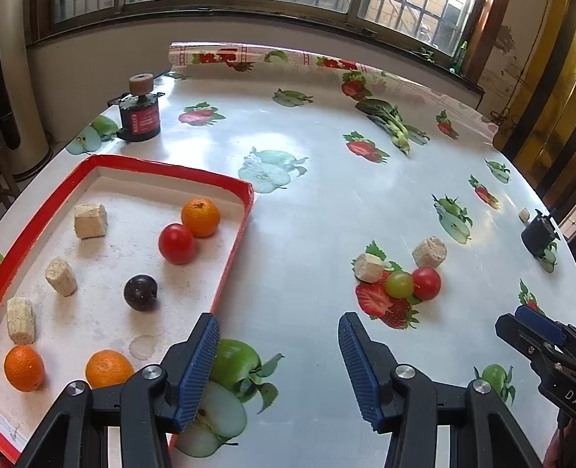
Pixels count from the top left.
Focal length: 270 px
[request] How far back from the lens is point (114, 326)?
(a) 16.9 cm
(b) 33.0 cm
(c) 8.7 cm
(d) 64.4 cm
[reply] a
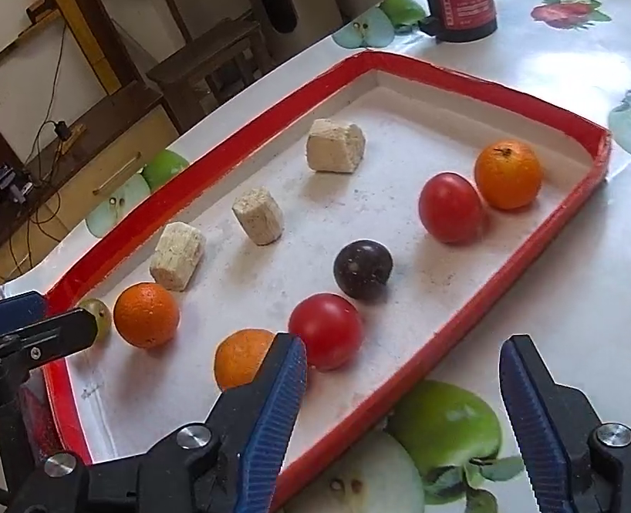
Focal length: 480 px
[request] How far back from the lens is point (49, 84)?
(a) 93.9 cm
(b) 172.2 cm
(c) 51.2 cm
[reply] b
